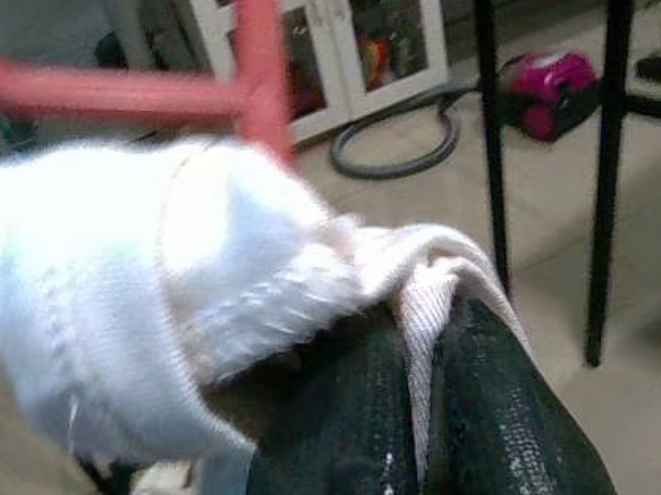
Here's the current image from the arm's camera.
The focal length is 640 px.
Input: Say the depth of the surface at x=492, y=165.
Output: 0.844 m
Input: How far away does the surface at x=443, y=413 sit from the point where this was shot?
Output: 0.069 m
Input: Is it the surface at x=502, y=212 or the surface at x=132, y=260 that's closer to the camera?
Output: the surface at x=132, y=260
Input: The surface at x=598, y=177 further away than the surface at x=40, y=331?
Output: yes
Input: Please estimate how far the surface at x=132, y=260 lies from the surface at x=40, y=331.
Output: 0.014 m
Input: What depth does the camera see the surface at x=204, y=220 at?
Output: 0.082 m
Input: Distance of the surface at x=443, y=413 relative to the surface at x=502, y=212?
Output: 0.818 m
